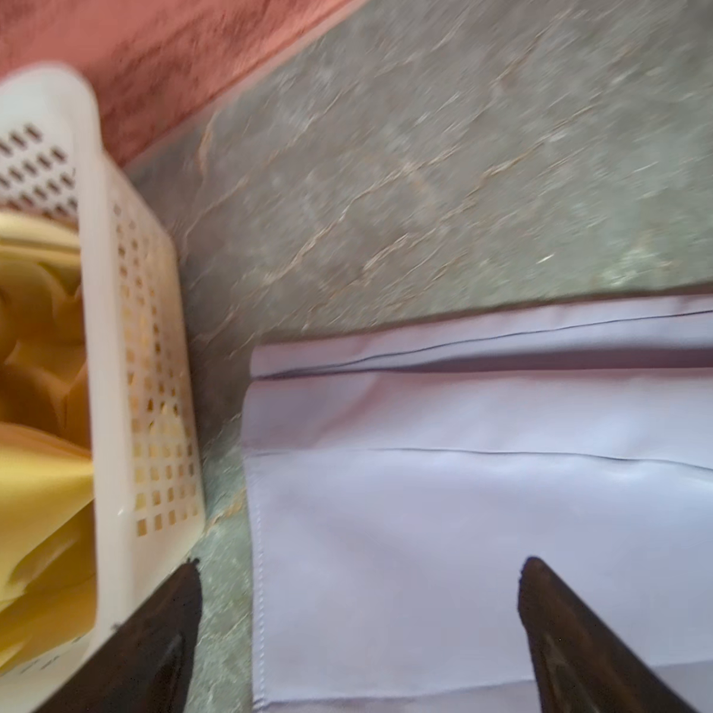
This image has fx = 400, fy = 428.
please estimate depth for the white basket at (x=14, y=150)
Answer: Around 21.9 cm
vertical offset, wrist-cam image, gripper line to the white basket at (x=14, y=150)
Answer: Up: 8.2 cm
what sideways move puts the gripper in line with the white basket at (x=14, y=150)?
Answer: Left: 18.9 cm
